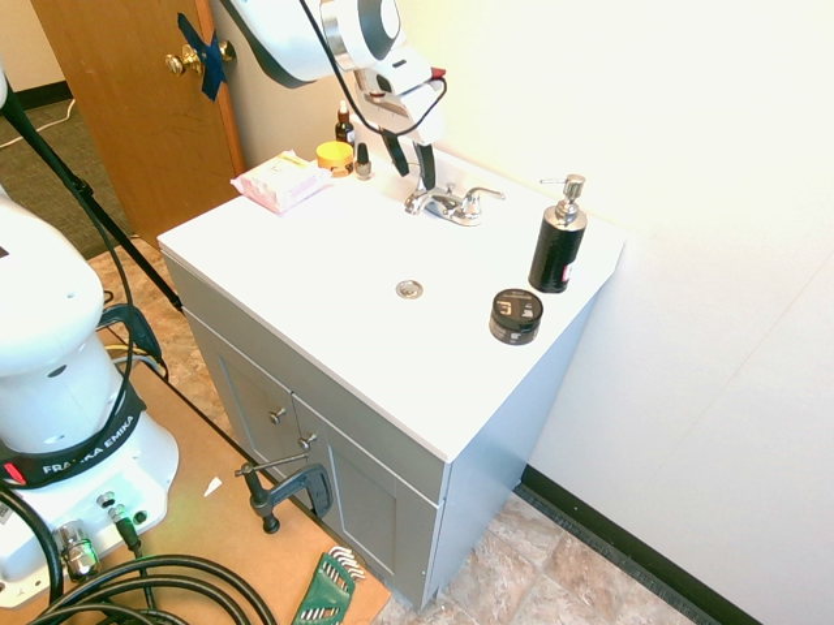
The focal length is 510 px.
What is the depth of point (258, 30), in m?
0.614
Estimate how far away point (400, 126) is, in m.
0.784
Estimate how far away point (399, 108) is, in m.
0.760
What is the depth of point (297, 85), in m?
0.691
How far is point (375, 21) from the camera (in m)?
0.613
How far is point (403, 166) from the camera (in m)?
0.896
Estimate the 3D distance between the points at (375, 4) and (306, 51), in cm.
10.0
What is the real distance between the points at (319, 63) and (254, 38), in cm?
8.0
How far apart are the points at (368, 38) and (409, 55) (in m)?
0.123
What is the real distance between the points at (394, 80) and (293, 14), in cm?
14.6
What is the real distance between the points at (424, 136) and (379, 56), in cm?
12.5
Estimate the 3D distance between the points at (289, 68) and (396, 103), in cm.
16.7
